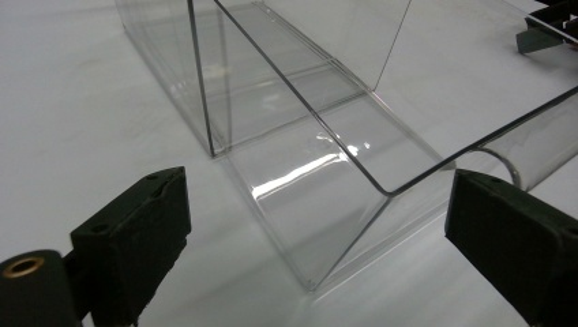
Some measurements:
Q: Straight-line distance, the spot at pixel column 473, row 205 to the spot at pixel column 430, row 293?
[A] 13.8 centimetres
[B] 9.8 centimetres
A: [B]
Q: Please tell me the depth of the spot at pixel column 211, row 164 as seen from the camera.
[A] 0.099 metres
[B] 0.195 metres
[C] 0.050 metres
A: [B]
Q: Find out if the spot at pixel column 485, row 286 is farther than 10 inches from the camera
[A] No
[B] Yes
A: [A]
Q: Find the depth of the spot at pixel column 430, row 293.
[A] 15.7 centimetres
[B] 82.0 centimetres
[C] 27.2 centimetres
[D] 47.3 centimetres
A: [A]
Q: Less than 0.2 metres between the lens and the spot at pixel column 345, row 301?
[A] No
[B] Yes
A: [B]
